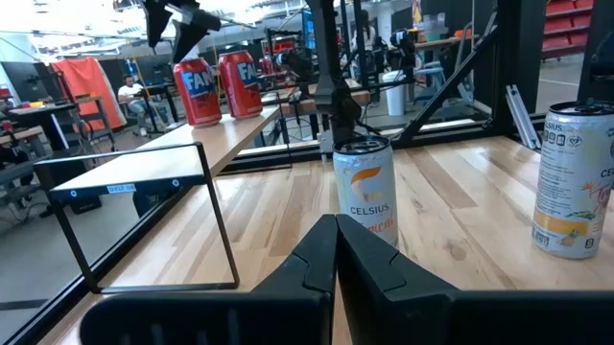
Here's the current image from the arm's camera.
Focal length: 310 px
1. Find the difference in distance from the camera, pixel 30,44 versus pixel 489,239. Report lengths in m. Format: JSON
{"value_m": 3.39}
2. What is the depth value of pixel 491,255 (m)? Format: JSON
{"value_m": 0.35}
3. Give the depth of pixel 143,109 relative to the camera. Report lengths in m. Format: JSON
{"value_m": 4.01}
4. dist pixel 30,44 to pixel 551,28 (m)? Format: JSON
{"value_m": 6.74}
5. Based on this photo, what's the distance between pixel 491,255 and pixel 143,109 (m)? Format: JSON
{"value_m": 4.46}
